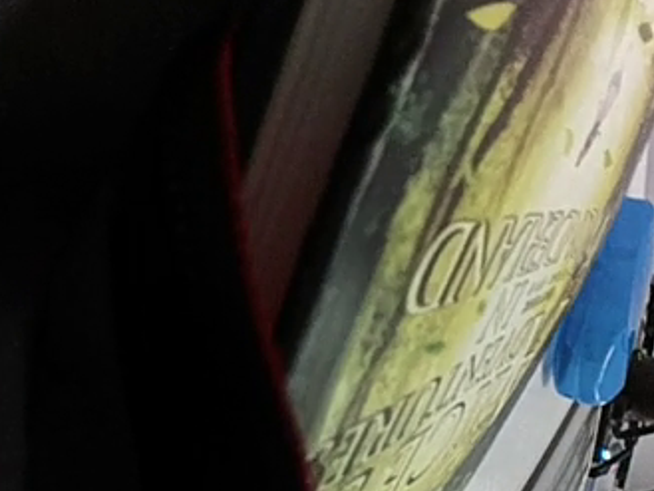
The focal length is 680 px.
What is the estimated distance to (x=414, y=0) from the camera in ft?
0.170

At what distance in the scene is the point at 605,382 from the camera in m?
0.341

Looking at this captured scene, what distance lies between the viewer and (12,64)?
0.241 feet

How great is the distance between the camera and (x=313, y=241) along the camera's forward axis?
58 mm

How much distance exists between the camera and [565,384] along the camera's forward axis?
345 mm

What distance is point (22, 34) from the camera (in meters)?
0.074

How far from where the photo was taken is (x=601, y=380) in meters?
0.338

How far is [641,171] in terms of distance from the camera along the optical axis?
66.0 cm

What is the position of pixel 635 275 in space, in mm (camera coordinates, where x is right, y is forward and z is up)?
(180, 368, -15)

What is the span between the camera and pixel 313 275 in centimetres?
5.8
